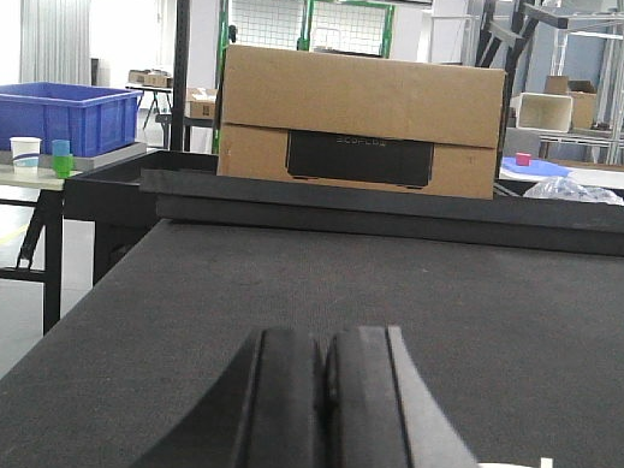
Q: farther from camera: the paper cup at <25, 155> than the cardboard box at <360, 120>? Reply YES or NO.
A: YES
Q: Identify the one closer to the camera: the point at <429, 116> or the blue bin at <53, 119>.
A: The point at <429, 116>
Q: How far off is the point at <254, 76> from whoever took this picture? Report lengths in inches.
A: ~36.3 in
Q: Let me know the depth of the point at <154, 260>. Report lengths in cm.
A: ~77.2 cm
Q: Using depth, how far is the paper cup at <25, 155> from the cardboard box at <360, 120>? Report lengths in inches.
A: ~33.3 in
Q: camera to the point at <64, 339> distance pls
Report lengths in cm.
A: ~54.3 cm
